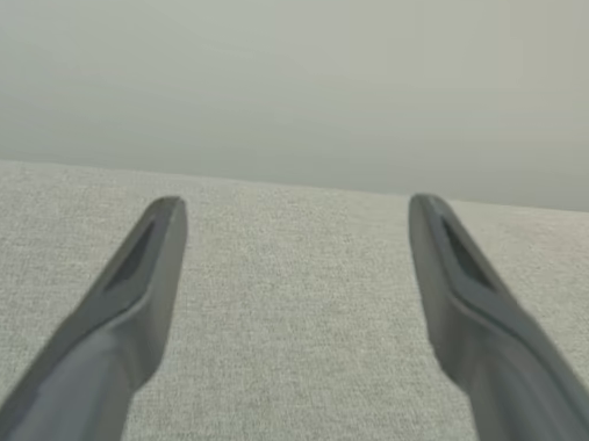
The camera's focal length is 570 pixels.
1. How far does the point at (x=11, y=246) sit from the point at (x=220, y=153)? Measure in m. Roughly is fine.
0.39 m
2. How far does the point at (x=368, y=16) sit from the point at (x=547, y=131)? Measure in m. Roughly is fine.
0.28 m
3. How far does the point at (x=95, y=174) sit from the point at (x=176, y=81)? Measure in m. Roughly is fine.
0.24 m
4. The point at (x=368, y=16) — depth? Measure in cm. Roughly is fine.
60 cm
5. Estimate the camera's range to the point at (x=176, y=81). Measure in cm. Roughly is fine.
62 cm
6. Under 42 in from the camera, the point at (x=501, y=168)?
yes
